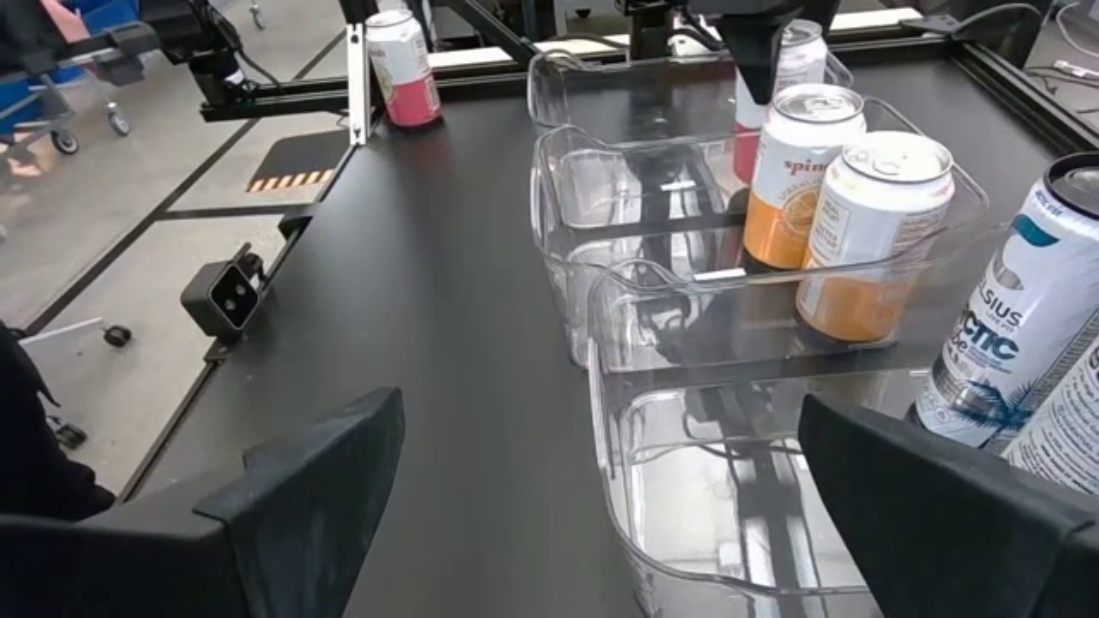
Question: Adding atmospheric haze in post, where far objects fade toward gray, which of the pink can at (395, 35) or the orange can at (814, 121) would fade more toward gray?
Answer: the pink can

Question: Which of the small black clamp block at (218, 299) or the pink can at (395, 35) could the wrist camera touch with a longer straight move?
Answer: the pink can

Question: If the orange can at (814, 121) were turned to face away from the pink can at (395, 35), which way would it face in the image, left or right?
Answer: right

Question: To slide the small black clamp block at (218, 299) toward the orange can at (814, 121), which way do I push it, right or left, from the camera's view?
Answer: right

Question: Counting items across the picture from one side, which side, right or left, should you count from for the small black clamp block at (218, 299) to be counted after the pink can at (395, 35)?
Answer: right

